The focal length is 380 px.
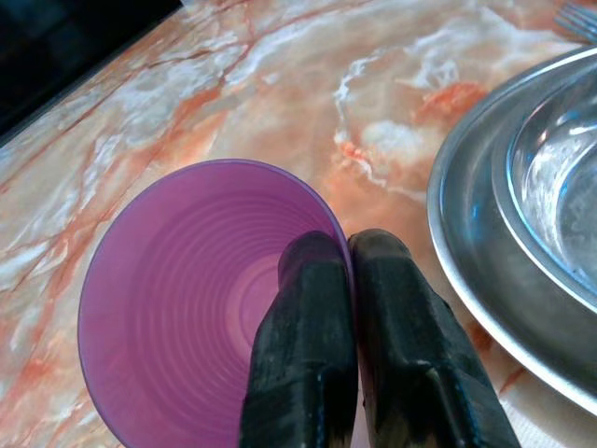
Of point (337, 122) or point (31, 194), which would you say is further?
point (31, 194)

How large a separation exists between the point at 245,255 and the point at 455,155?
0.350 ft

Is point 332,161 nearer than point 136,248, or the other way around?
point 136,248

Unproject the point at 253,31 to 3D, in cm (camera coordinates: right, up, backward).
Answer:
(-4.8, 21.3, -42.2)

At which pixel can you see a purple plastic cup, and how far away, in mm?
[201, 289], 142 mm

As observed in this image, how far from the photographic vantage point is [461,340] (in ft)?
0.201

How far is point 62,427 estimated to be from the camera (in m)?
0.189

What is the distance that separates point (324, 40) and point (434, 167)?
23.0 cm

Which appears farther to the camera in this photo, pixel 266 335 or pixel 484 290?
pixel 484 290

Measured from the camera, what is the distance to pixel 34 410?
0.675 ft

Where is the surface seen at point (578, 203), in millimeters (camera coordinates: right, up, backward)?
(114, 6, -148)

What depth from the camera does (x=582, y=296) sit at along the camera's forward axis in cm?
11.4

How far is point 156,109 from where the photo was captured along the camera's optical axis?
388 mm

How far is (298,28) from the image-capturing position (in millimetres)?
383

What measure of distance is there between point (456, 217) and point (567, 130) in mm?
60

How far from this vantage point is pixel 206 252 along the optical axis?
0.140 m

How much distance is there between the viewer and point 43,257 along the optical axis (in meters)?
0.303

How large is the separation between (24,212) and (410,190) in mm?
366

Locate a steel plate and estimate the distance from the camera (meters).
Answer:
(467, 233), 0.151 meters
